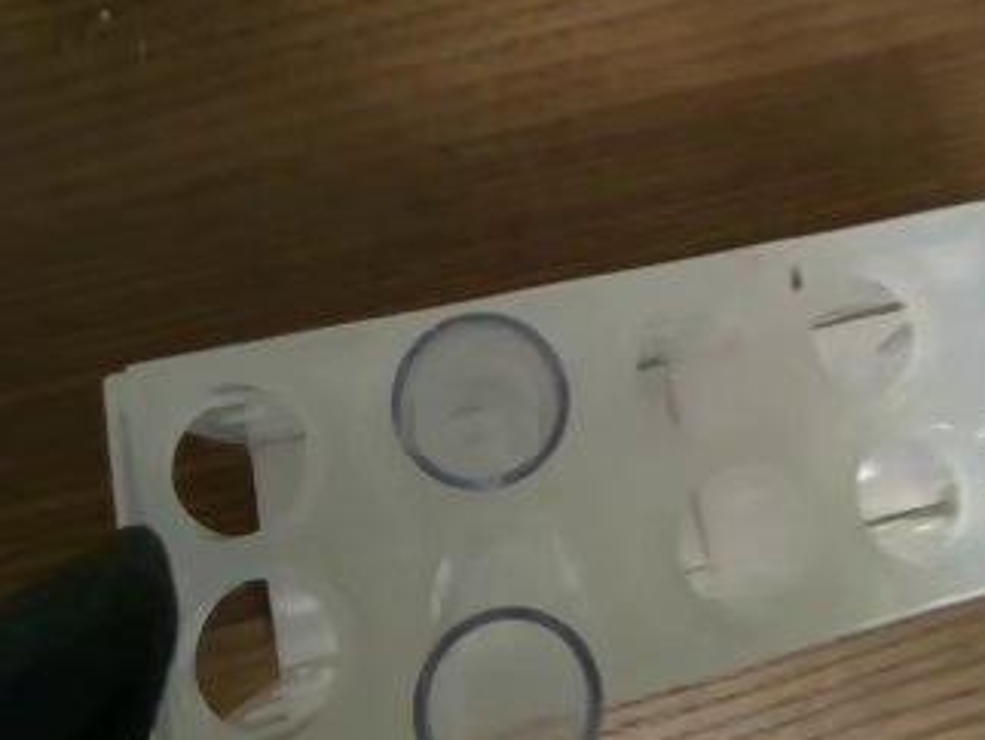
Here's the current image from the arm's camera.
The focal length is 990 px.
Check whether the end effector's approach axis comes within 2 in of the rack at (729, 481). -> yes
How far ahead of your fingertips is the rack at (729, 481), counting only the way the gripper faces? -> Estimated 3.7 cm.
